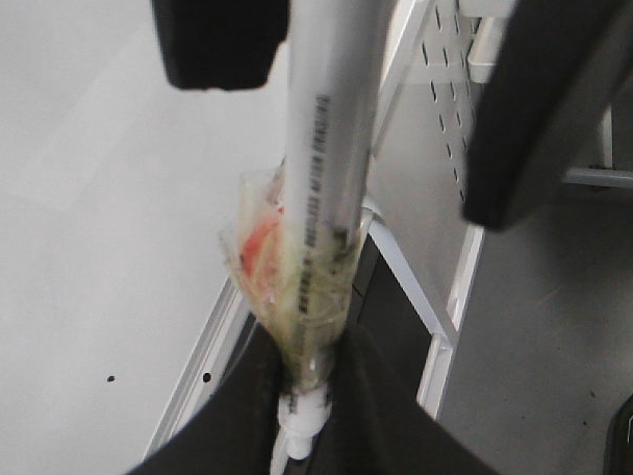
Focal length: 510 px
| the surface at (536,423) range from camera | 910 millimetres |
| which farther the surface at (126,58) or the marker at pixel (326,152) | the surface at (126,58) |
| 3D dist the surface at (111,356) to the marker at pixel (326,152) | 135 millimetres |
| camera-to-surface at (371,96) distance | 70 millimetres |
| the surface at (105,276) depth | 165 millimetres |
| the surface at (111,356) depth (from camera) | 175 millimetres |
